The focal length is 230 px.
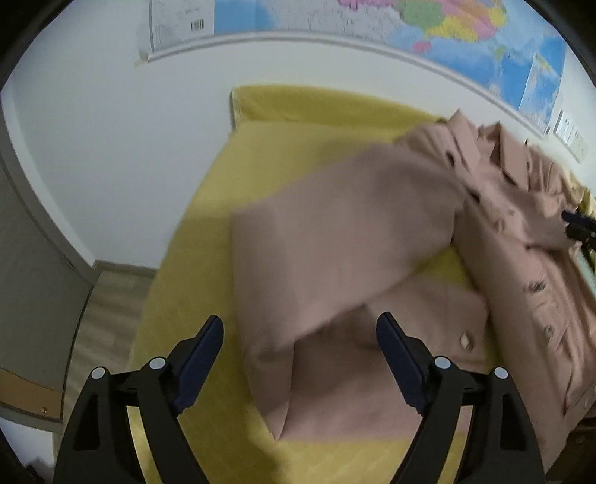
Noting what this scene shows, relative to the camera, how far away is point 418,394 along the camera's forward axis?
6.2cm

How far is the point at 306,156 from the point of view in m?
0.26

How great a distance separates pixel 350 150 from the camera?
27.7 centimetres

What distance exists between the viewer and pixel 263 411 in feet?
0.36

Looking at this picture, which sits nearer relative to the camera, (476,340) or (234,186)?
(476,340)

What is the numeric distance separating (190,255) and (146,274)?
88.6 centimetres

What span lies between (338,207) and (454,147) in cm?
23.7

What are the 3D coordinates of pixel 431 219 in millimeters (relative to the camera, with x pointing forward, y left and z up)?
(191, -126, 35)

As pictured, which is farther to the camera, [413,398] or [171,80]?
[171,80]

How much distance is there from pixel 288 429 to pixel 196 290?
119mm

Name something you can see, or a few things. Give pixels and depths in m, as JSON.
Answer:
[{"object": "yellow sheet", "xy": [194, 231], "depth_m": 0.195}, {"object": "button", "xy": [465, 341], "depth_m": 0.132}]

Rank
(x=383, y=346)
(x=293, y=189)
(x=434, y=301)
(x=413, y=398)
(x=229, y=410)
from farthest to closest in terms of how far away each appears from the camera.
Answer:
(x=293, y=189), (x=434, y=301), (x=229, y=410), (x=383, y=346), (x=413, y=398)

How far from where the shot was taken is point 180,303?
6.17 inches

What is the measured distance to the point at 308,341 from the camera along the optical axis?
0.14 meters

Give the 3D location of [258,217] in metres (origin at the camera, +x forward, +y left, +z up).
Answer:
(0.183, 0.033, 0.032)

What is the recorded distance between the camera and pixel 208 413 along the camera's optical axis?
0.376 ft

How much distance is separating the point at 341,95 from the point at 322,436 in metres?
0.42

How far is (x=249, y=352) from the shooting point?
0.13 meters
